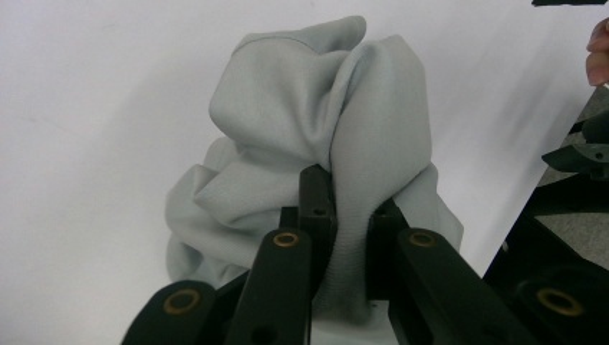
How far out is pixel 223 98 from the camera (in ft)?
0.40

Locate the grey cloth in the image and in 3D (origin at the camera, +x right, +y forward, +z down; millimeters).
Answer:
[316, 135], at (4, 103, -12)

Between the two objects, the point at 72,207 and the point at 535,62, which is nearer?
the point at 72,207

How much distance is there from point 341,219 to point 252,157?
0.196 ft

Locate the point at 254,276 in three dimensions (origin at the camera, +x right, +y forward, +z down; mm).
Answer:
(-10, 62, 21)

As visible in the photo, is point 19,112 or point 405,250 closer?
point 405,250

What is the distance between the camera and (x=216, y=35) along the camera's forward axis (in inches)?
11.13

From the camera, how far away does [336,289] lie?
0.09 metres

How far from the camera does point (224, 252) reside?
5.78 inches

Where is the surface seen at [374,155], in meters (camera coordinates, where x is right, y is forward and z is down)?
(0.020, 0.092, -0.005)

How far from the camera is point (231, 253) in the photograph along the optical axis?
0.479 feet

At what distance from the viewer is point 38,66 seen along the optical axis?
0.873 feet

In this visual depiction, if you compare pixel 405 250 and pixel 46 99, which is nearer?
pixel 405 250

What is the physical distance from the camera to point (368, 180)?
0.296ft

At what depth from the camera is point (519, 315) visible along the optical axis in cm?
5.7

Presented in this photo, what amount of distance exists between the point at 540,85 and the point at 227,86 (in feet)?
1.06

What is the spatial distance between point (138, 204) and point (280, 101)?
0.21 meters

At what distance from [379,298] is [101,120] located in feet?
0.92
